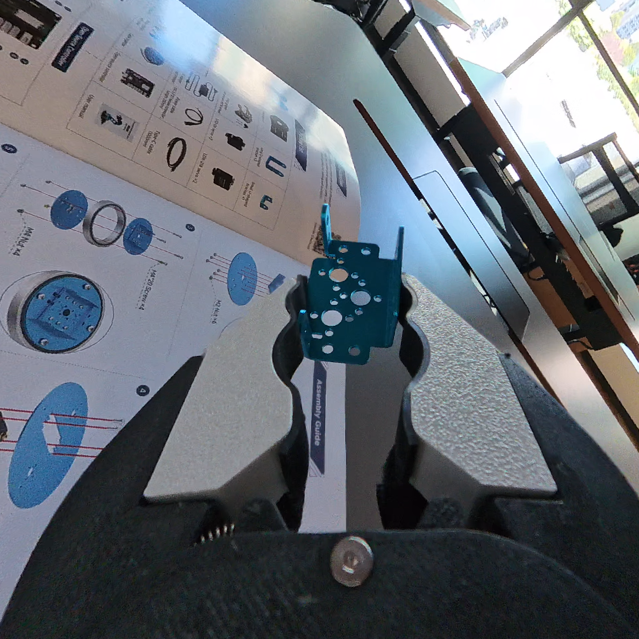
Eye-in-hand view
From the camera's viewpoint, the farther of the spot at (183,70) and the spot at (545,446) is the spot at (183,70).
From the camera's viewpoint, the farther of the spot at (392,2) and the spot at (197,424) is the spot at (392,2).
From the camera's viewpoint, the farther of the spot at (460,444) and the spot at (65,123) is the spot at (65,123).
The spot at (181,376) is at a depth of 9 cm.
